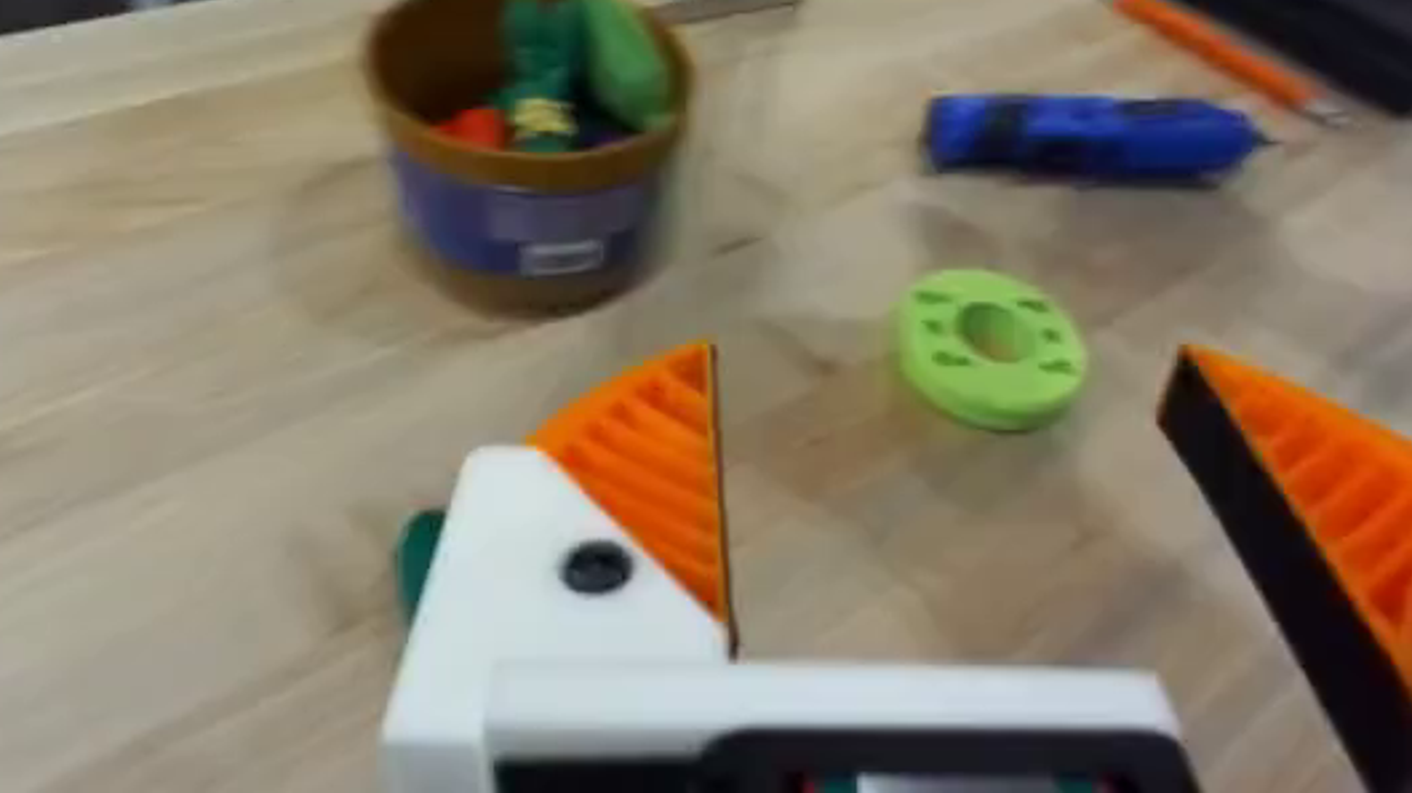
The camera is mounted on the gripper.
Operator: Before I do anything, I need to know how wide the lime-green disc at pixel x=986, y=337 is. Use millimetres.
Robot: 90 millimetres, roughly.
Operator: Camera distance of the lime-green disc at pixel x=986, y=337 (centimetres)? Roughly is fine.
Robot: 47 centimetres, roughly.
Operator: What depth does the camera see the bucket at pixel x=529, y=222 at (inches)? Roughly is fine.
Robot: About 15 inches.
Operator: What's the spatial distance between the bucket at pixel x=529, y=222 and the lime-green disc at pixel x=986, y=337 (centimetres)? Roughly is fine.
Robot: It's about 23 centimetres.
